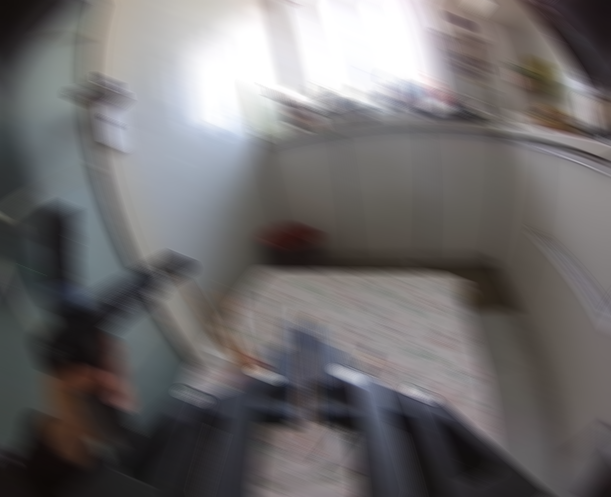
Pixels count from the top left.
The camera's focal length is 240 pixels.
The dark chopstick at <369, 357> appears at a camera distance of 43.9 cm.
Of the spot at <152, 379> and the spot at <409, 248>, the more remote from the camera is the spot at <409, 248>.
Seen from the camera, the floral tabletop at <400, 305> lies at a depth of 54.3 cm.
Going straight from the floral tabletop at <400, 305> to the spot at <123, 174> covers 69.5 cm.
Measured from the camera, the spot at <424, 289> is 57.2 cm away.
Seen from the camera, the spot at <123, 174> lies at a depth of 34.0 cm.
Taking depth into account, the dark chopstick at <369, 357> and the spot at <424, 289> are 26.0 cm apart.
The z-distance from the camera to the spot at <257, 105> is 97.1 cm.
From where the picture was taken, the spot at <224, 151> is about 82.2 cm away.
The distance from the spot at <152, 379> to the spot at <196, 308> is 31.8 cm.
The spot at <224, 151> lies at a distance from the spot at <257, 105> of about 39.9 cm.
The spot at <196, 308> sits 71.4 cm from the camera.
